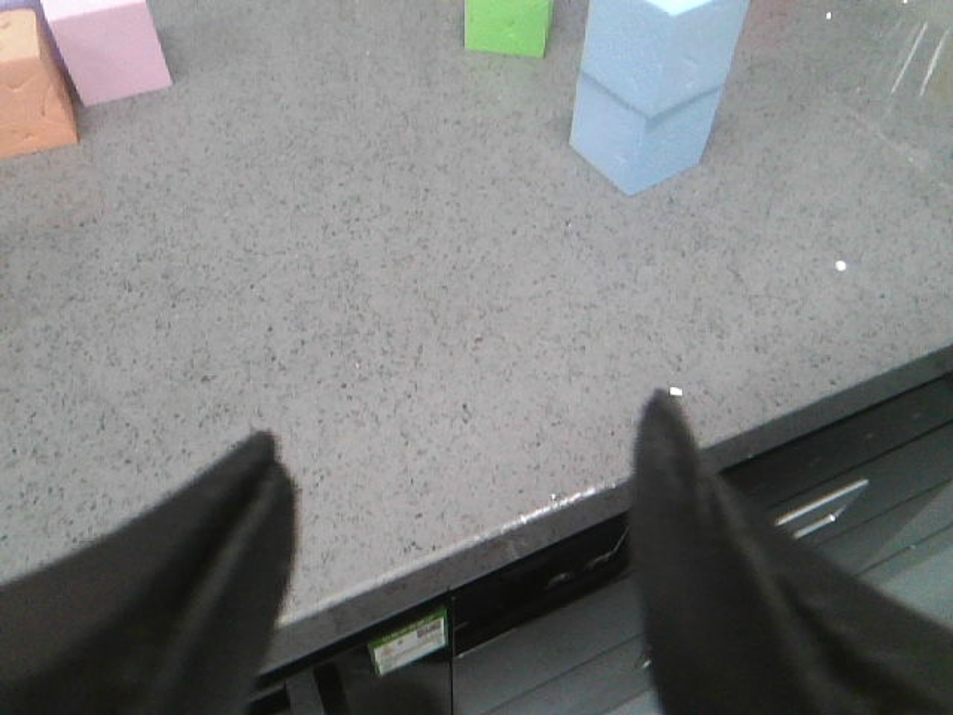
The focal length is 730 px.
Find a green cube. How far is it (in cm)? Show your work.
Position in the image: (501, 26)
Edges: (465, 23), (548, 29)
Size in the image = √((548 - 465)² + (29 - 23)²) = 83 px
Physical size ≈ 6.1 cm
Distance from the camera = focal length · physical size / size in the image = 730 · 6.1 / 83 = 53.7 cm
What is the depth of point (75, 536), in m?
0.31
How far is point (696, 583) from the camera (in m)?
0.09
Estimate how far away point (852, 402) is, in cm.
38.3
